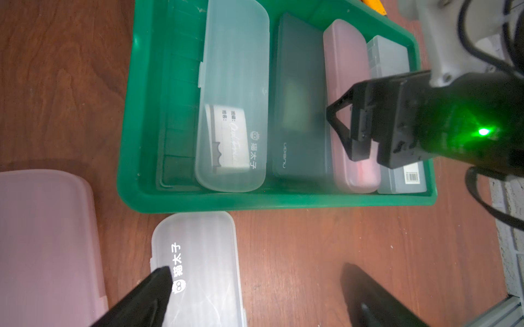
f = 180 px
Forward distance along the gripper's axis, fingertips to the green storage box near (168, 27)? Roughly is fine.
17cm.
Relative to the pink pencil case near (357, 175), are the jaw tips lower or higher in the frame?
Lower.
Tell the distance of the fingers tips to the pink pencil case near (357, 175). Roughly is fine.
18cm.
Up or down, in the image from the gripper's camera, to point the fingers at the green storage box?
Up.
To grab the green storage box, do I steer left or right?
Left.
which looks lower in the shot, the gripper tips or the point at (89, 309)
The point at (89, 309).
